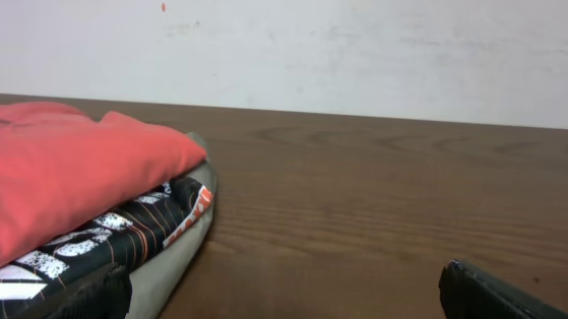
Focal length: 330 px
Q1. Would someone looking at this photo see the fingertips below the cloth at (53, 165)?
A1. Yes.

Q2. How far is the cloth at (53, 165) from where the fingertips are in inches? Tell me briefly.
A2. Around 9 inches to the cloth at (53, 165).

